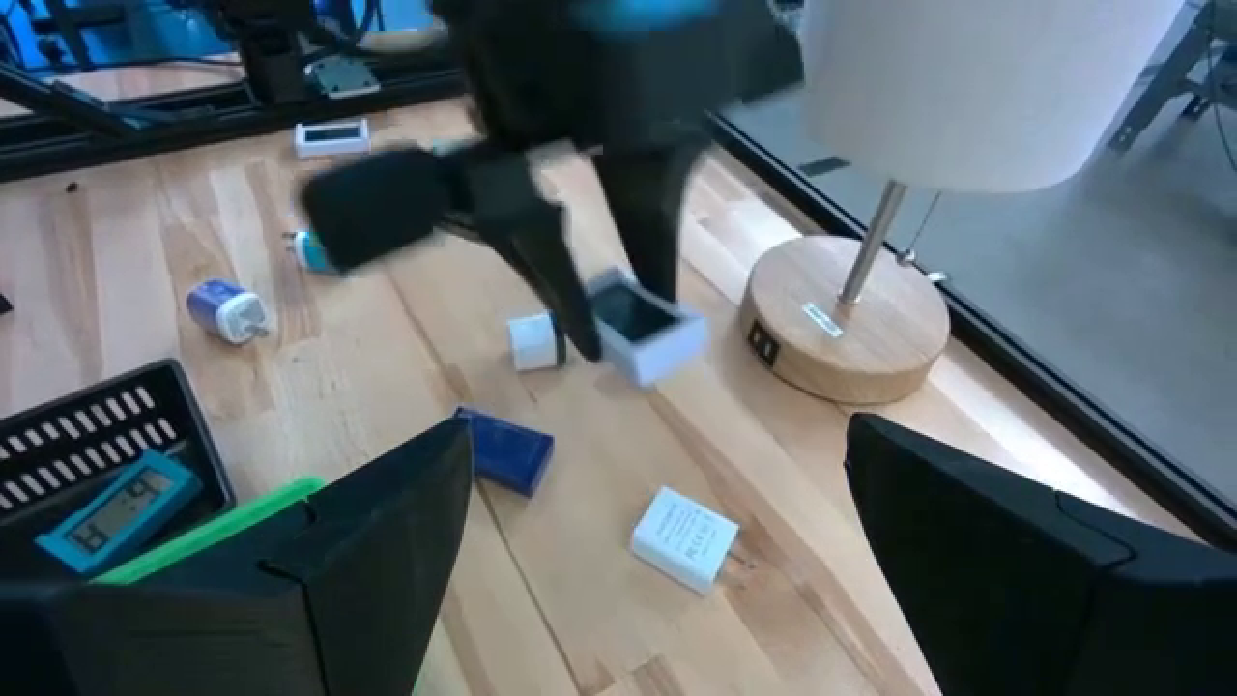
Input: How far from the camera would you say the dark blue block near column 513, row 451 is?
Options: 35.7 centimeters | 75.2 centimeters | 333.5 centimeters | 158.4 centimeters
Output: 35.7 centimeters
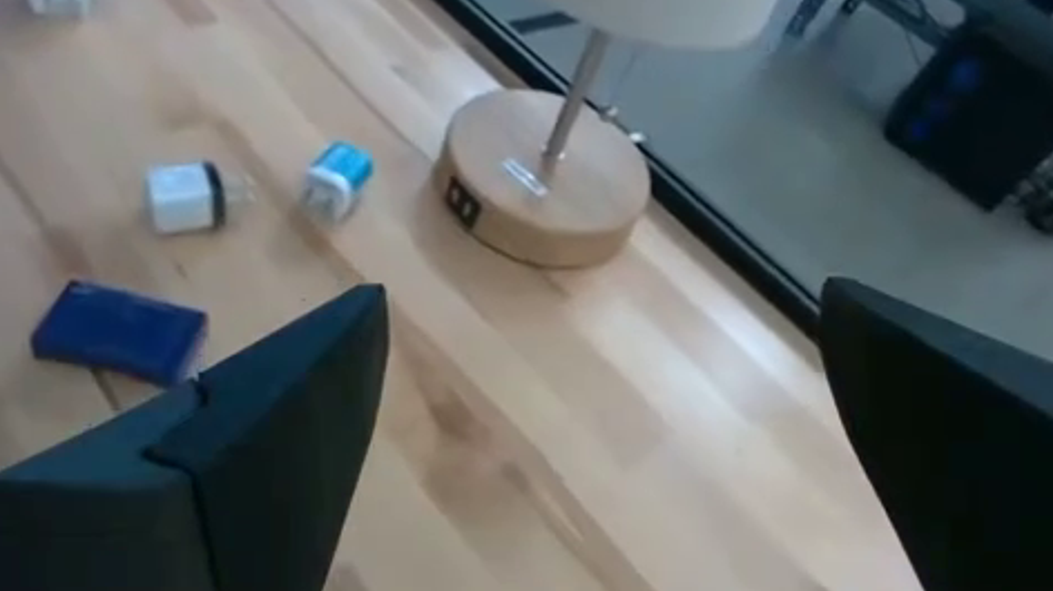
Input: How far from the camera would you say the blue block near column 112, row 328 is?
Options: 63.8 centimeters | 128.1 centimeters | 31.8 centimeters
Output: 31.8 centimeters
